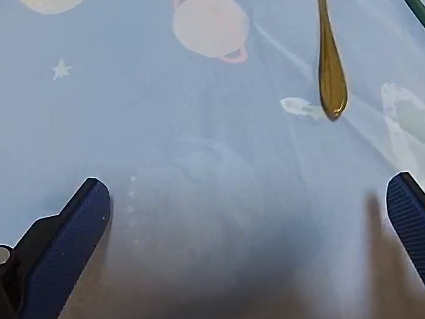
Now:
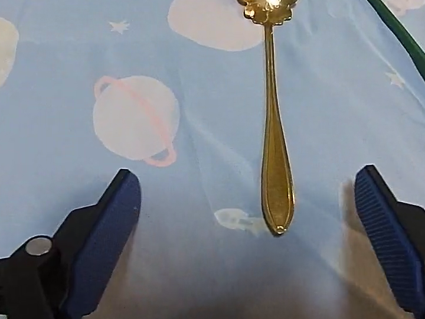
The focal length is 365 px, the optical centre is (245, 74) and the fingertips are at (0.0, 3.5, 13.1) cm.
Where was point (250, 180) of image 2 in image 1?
[309, 76]
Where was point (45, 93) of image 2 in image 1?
[128, 5]
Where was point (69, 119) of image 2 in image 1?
[151, 25]
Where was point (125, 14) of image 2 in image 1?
out of view
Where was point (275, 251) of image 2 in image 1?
[333, 133]
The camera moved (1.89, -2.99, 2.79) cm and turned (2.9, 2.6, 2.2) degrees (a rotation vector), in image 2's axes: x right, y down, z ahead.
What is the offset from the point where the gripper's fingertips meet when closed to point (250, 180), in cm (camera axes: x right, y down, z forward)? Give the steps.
In image 1: (309, 76)
Lens distortion: small
Without the rotation = (309, 76) rotated by (-2.9, -2.6, -2.2) degrees = (293, 92)
Disparity in y = 92 - 180 = -88 px
Pixels from centre = 92 - 74 = 18 px
Depth = (focal length × move down - pixels from centre × move ahead) / disparity = (365 × (-2.99) - 18 × 2.79) / (-88) = (-1091.35 - 50.22) / (-88) = -1141.57 / (-88) = 13.0 cm
Right of the camera = (x - centre x) × depth / focal length = (250 - 245) × 13.0 / 365 = 0.2 cm
Down from the camera = (y - centre y) × depth / focal length = (180 - 74) × 13.0 / 365 = 3.8 cm
Offset = (right, down, depth) - fingertips = (0.2, 3.8, 13.0) - (0.0, 3.5, 13.1) = (0.2, 0.3, -0.1) cm
Between the fingers? yes
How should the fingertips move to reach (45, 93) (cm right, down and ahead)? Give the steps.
In image 1: (128, 5)
Lens distortion: too large to triangulate
Depth by eye ≈ 13.6 cm
Right of the camera ≈ -8.4 cm
Down from the camera ≈ 0.8 cm
Offset = (right, down, depth) - fingertips = (-8.4, 0.8, 13.6) - (0.0, 3.5, 13.1) = (-8.4, -2.7, 0.5) cm
Between the fingers? no
